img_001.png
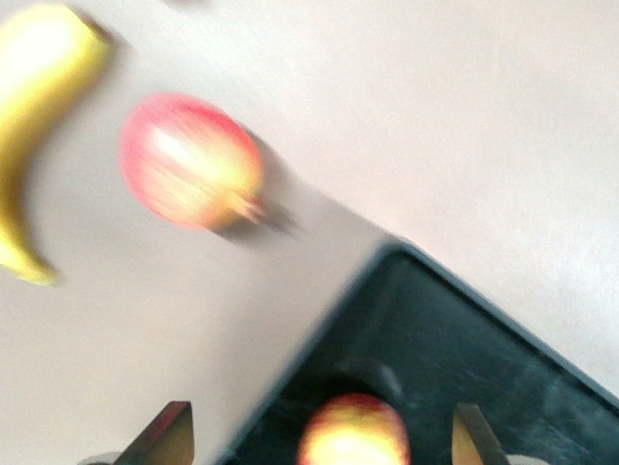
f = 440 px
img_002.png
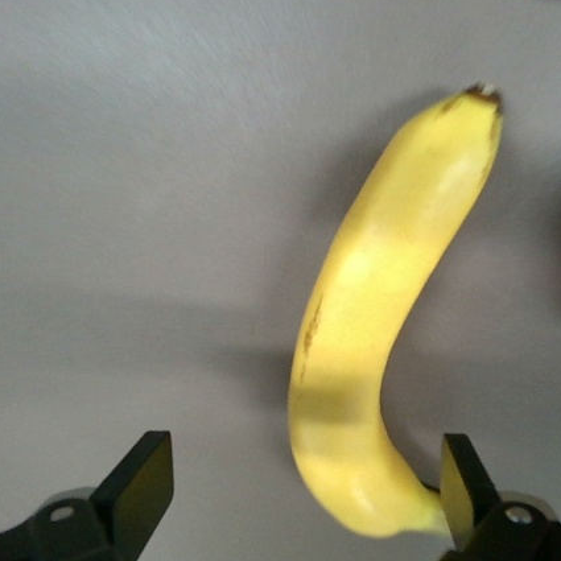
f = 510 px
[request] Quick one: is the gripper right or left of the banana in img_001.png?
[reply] Right.
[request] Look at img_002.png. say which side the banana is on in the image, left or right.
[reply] Right.
